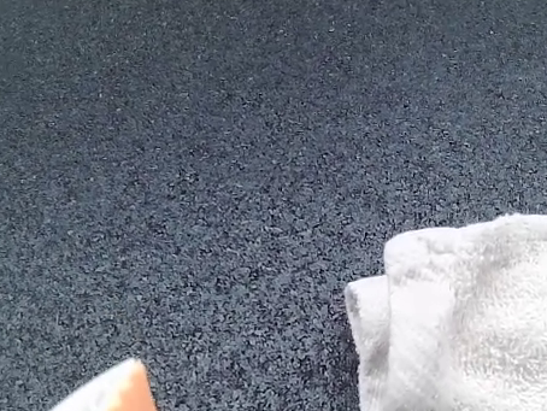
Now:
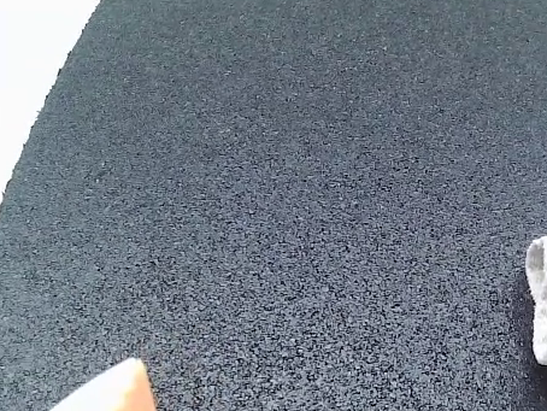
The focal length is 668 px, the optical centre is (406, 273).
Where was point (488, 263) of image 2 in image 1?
[296, 314]
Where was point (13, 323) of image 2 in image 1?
out of view
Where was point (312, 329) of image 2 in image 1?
out of view
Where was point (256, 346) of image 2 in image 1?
out of view
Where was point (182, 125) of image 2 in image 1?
out of view
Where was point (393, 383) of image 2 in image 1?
out of view
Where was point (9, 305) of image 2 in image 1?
out of view
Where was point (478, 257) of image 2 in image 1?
[281, 308]
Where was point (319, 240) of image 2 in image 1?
[86, 322]
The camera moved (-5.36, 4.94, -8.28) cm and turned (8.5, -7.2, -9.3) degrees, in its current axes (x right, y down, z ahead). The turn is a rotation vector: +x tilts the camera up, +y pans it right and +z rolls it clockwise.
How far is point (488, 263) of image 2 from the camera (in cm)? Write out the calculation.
Same point in image 1: (296, 314)
Lens distortion: small
Corrected for the turn = (296, 314) rotated by (-8.5, 7.2, 9.3) degrees = (366, 402)
Parallax in y = 402 - 263 = 139 px
Pixels from centre = 402 - 273 = 129 px
Depth = (focal length * move down - pixels from centre * move ahead) / parallax = (668 * 4.94 - 129 * (-8.28)) / 139 = (3299.92 - (-1068.12)) / 139 = 4368.04 / 139 = 31.4 cm
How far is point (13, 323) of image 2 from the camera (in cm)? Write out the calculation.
Same point in image 1: out of view, so can't triangulate
Estimated depth: about 26.0 cm
